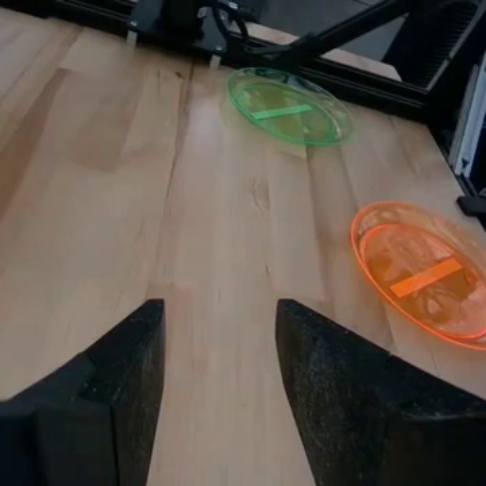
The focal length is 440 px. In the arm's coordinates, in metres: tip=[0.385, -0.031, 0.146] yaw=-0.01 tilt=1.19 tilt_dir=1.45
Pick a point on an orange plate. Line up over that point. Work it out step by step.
Orange plate: at (442, 281)
Going straight down, the gripper lands: below the image
Gap right in the image ≈ 0.251 m
Gap up in the image ≈ 0.191 m
Image right, in the arm's axes = (cos(yaw), sin(yaw)) = (cos(-0.01), sin(-0.01)) = (1.000, -0.010)
Image up, in the arm's axes = (-sin(yaw), cos(yaw)) = (0.010, 1.000)
Move = gap right × image right + gap up × image up = 0.251 × (1.000, -0.010) + 0.191 × (0.010, 1.000) = (0.253, 0.188) m
Goal = tip + move = (0.385, -0.031) + (0.253, 0.188) = (0.638, 0.157) m
Length of the move = √(0.253² + 0.188²) = 0.315 m
Lined up to begin with (within 0.02 m)? 0.315 ≥ 0.02, so no
